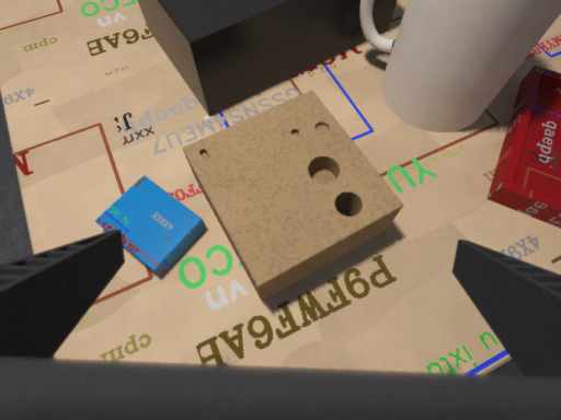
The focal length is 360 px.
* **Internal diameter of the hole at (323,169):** 2.0 cm
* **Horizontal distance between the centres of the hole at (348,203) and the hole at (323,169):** 2.8 cm
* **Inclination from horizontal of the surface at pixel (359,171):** 0 degrees
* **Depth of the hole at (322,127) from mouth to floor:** 0.3 cm
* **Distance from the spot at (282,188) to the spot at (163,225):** 8.5 cm
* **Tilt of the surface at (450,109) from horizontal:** 89 degrees
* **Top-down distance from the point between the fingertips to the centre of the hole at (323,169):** 8.7 cm
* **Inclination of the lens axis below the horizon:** 65 degrees
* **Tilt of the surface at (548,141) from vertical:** 90 degrees
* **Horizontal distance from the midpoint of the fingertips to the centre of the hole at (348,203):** 7.0 cm
